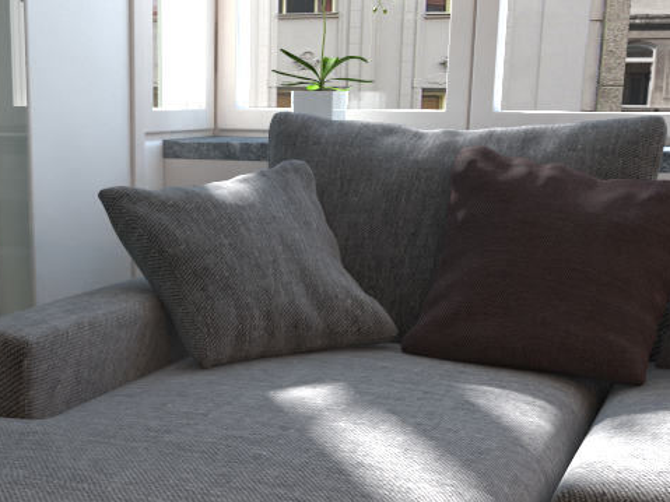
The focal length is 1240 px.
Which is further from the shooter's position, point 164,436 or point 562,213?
point 562,213

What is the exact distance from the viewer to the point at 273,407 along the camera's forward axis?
195 cm

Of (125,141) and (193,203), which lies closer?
(193,203)

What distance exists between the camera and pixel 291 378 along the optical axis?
85.1 inches

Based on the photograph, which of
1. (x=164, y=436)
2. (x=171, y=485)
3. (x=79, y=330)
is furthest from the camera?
(x=79, y=330)

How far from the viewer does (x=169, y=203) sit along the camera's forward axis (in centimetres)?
239

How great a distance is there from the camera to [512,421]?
1.96 m

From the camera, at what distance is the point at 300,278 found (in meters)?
2.40

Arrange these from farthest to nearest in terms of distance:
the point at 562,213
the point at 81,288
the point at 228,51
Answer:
the point at 228,51
the point at 81,288
the point at 562,213

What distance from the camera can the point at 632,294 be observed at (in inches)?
90.6

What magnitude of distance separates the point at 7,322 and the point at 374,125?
1036 mm

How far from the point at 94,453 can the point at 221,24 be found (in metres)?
1.95

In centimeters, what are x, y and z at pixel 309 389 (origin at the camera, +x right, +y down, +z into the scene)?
(-4, 23, 208)

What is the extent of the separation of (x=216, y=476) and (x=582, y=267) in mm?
993

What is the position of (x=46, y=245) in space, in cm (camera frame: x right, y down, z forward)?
(-61, -2, 263)

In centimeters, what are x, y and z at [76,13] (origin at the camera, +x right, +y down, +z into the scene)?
(-56, -51, 271)

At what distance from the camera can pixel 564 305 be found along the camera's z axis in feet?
7.56

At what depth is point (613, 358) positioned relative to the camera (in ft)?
7.36

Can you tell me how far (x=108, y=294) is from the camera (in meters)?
2.30

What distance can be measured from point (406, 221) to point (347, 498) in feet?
3.65

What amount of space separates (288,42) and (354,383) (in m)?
62.2

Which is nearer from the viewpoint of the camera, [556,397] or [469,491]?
[469,491]

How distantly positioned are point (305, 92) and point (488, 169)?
743 millimetres
